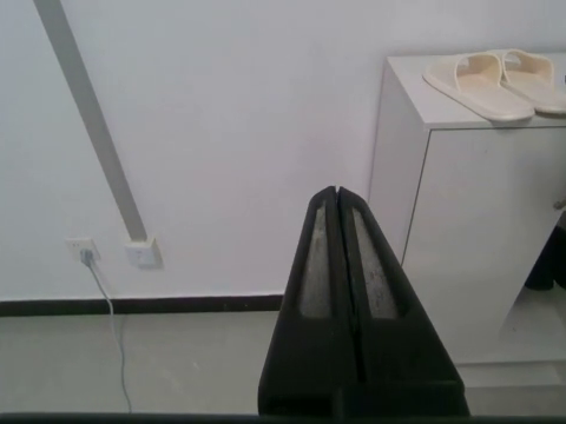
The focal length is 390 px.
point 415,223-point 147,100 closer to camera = point 415,223
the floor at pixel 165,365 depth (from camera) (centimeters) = 91.6
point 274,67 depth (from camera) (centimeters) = 63.2
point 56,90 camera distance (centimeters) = 64.9
